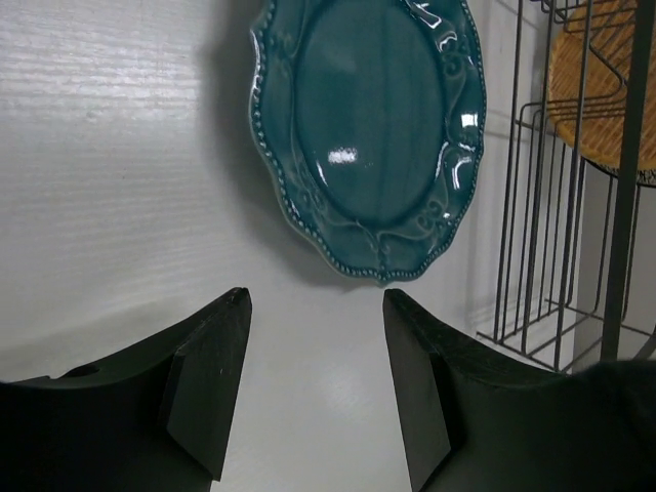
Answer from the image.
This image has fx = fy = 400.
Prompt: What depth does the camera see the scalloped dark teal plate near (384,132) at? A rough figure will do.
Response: Somewhere near 24 cm.

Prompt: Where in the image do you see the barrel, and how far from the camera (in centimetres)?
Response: I'd need a view that shows the barrel, and this one doesn't.

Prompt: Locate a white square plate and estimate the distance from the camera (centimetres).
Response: I can't spot any white square plate.

